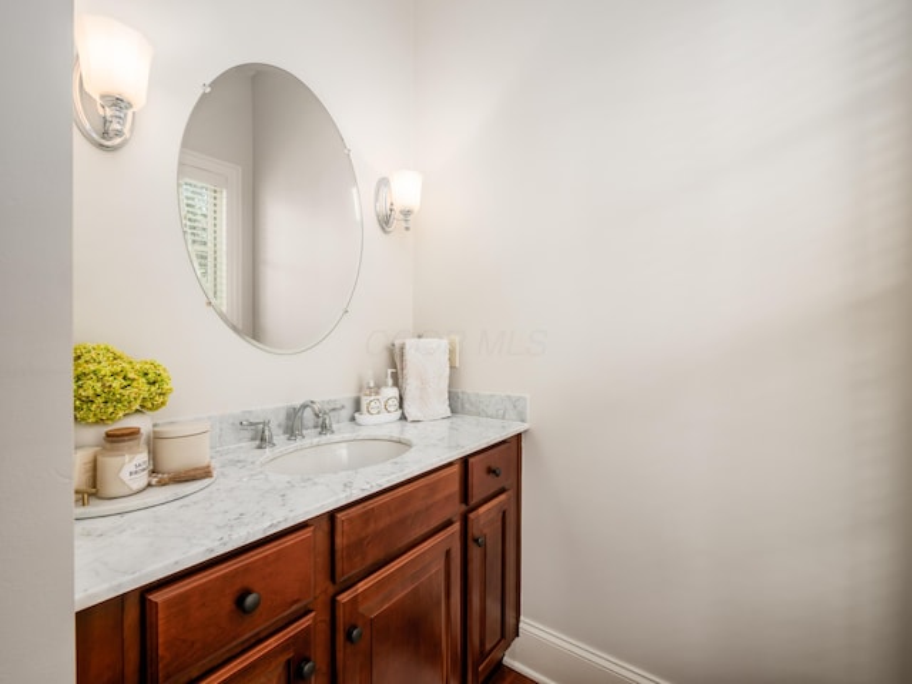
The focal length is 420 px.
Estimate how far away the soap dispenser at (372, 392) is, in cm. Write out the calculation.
Edge pixels: (371, 374), (371, 415)
Physical size ≈ 14.6 cm
Size in pixels = 415 - 374 = 41 px
Distance = focal length * physical size / size in pixels = 420 * 14.6 / 41 = 149.6 cm
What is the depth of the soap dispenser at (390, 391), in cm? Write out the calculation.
Edge pixels: (387, 369), (394, 412)
Physical size ≈ 15.9 cm
Size in pixels = sqrt((394 - 387)^2 + (412 - 369)^2) = 44 px
Distance = focal length * physical size / size in pixels = 420 * 15.9 / 44 = 151.8 cm
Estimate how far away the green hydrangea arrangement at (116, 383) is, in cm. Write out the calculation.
Edge pixels: (73, 384), (172, 384)
Physical size ≈ 19.5 cm
Size in pixels = 172 - 73 = 99 px
Distance = focal length * physical size / size in pixels = 420 * 19.5 / 99 = 82.7 cm
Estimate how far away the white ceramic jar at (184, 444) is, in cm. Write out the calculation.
Edge pixels: (152, 447), (210, 447)
Physical size ≈ 12.5 cm
Size in pixels = 210 - 152 = 58 px
Distance = focal length * physical size / size in pixels = 420 * 12.5 / 58 = 90.5 cm
